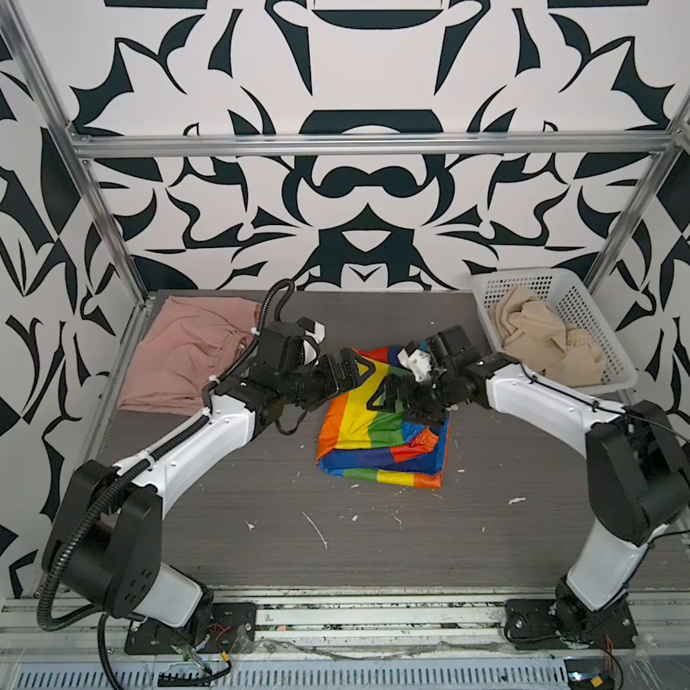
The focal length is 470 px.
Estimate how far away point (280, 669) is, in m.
0.721
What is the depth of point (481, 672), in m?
0.720
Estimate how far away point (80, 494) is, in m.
0.449
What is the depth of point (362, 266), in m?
1.232
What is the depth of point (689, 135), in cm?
90.1
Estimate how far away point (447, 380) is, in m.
0.782
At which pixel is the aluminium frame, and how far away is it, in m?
(454, 629), 0.765 m
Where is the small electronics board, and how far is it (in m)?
(589, 684), 0.714 m
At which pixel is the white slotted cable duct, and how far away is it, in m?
(457, 677), 0.718 m
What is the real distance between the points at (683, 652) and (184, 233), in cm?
124.9
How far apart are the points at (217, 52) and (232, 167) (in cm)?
22.6
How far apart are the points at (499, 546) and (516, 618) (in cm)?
11.5
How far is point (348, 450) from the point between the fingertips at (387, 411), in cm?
10.7
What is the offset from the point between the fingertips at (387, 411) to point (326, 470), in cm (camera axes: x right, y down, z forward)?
-11.8, 11.7, 1.8
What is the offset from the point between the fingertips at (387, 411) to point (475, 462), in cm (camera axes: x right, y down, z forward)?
17.8, 10.6, 2.8
